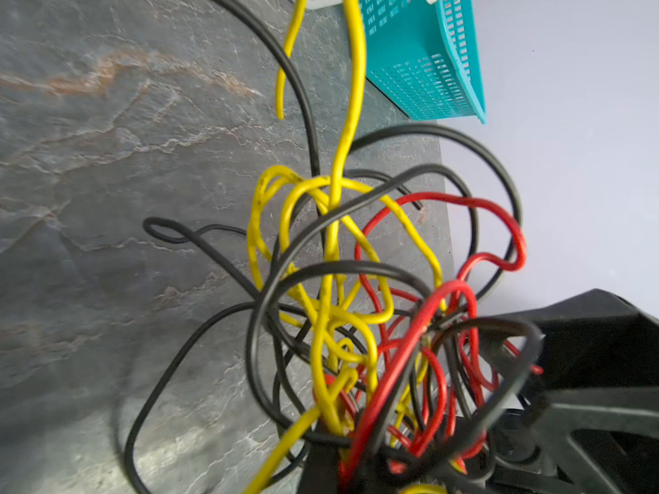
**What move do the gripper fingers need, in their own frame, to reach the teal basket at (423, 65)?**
right 3.6 in, up 4.7 in, forward 11.9 in

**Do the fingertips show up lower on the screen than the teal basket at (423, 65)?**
yes

